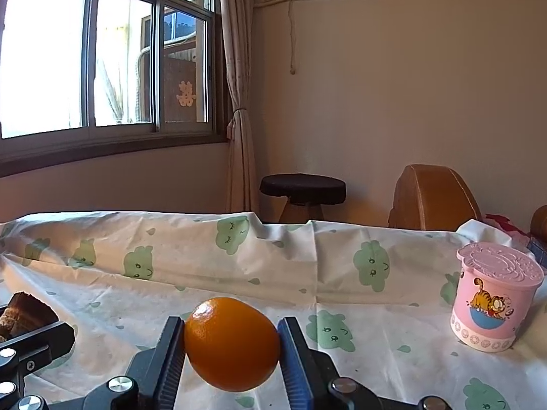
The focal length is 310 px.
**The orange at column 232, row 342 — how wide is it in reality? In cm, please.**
3.8

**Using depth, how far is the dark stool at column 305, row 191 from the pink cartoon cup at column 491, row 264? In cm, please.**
177.2

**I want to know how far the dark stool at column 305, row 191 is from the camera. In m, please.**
1.936

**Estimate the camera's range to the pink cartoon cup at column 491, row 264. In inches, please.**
8.6

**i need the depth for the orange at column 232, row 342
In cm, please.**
10.4

